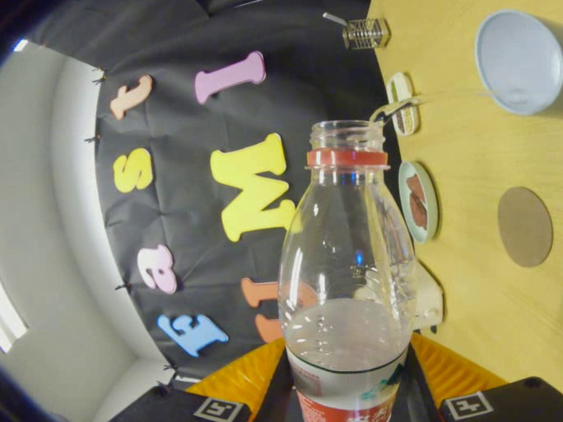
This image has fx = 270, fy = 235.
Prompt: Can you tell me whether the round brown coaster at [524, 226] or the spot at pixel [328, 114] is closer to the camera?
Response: That would be the round brown coaster at [524, 226].

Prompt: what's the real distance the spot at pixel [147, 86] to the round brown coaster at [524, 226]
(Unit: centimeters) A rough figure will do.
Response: 127 cm

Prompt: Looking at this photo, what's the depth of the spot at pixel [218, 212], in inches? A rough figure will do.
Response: I'd estimate 35 in.

